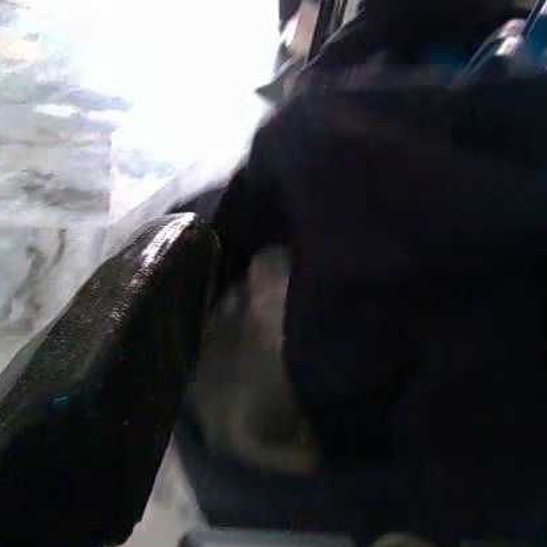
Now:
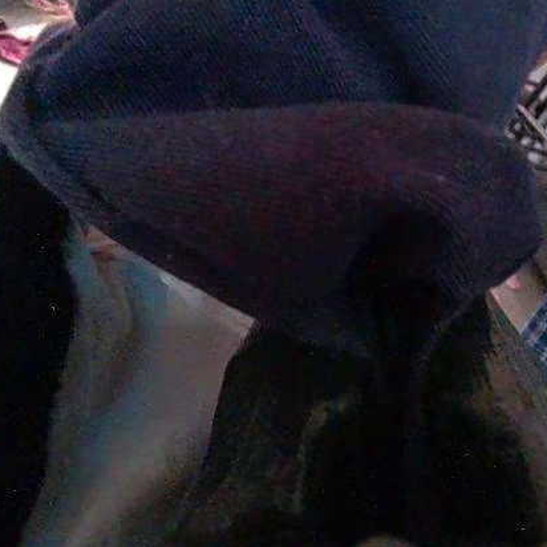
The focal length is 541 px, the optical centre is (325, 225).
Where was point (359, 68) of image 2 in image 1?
moved
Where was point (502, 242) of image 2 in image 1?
on the gripper
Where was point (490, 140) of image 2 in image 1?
on the gripper
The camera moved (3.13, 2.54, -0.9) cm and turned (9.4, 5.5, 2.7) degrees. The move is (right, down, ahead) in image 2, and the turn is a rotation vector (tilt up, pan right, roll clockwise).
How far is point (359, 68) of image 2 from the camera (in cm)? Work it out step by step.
Match in image 1: it moved, so can't triangulate
Depth by eye ≈ 6.2 cm
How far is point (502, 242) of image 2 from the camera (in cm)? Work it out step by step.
Match in image 1: it moves with the camera, so can't triangulate
Depth by eye ≈ 6.0 cm
